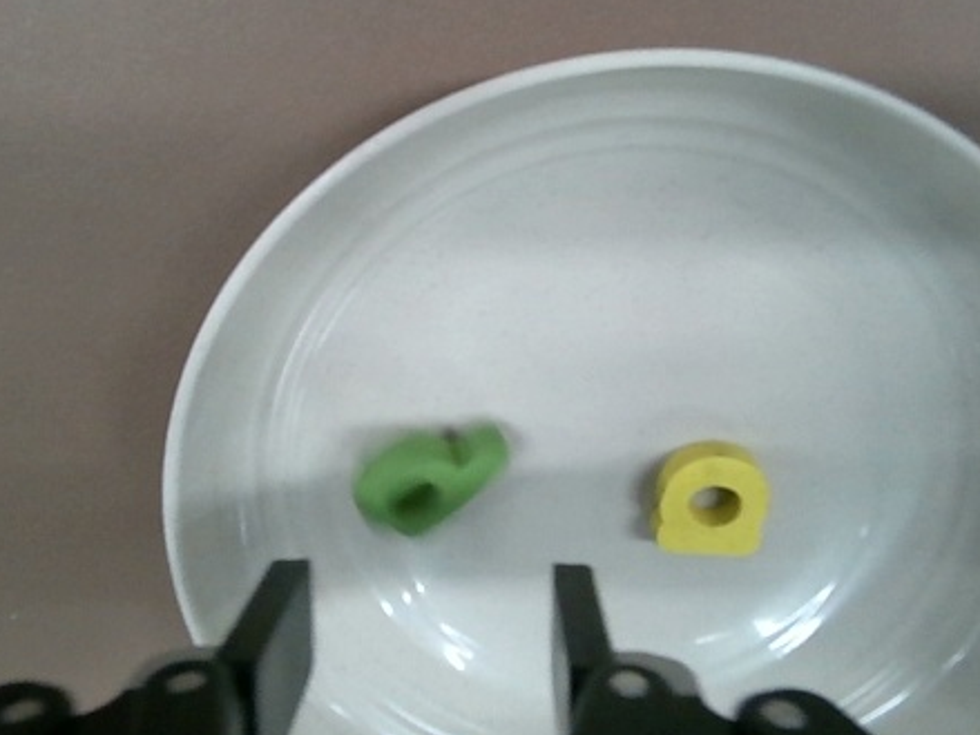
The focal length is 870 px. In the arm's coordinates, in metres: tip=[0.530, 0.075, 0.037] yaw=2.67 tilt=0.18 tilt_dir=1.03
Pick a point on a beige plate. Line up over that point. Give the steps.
Beige plate: at (889, 228)
Where the gripper would land: (443, 533)
Error right in the picture ~ 0.090 m
Error up in the picture ~ 0.067 m
Picture right, in the arm's axes = (cos(yaw), sin(yaw)) = (cos(2.67), sin(2.67)) = (-0.891, 0.454)
Picture up, in the arm's axes = (-sin(yaw), cos(yaw)) = (-0.454, -0.891)
Move = error right * picture right + error up * picture up = 0.090 * (-0.891, 0.454) + 0.067 * (-0.454, -0.891) = (-0.111, -0.019) m
Target = tip + move = (0.530, 0.075) + (-0.111, -0.019) = (0.419, 0.056) m
Length of the move = sqrt((-0.111)**2 + (-0.019)**2) = 0.113 m
Lined up to begin with (within 0.02 m)? 0.113 >= 0.02, so no
